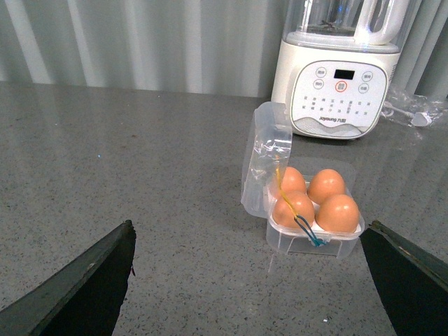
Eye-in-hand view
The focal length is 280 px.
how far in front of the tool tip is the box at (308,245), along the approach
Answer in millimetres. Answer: 134
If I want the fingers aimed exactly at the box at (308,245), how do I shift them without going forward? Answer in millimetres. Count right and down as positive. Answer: (79, 140)
